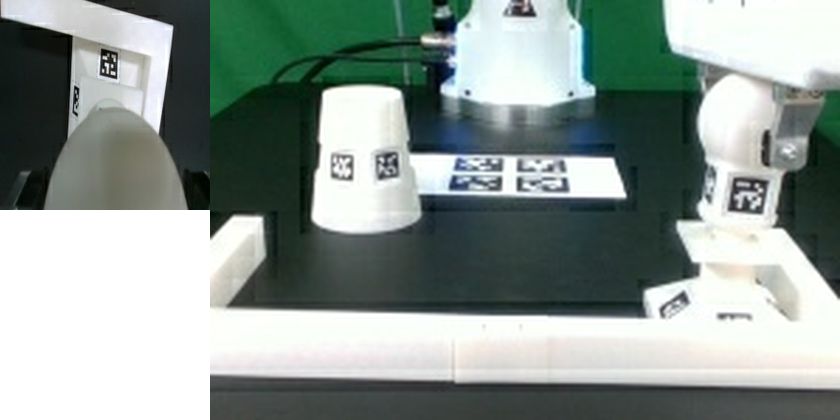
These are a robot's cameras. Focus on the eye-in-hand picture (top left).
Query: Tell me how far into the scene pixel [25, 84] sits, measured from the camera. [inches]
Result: 7.3 in
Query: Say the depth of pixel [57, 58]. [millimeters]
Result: 183 mm
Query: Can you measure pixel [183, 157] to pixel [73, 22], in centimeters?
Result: 18.4 cm
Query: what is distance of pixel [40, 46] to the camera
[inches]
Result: 7.1 in
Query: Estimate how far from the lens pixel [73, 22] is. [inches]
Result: 5.9 in
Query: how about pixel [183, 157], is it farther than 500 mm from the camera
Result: no
